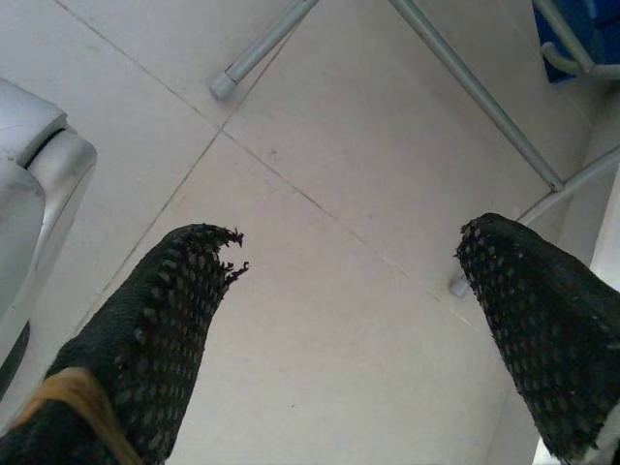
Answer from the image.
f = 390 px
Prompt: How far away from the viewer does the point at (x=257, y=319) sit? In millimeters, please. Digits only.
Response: 546

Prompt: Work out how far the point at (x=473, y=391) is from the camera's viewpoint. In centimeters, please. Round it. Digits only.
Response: 77

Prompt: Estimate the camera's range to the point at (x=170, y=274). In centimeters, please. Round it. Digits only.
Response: 7

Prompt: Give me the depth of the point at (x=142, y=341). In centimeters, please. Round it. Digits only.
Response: 6

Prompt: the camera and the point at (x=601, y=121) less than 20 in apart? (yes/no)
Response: no

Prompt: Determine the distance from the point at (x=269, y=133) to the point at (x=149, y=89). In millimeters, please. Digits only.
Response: 174

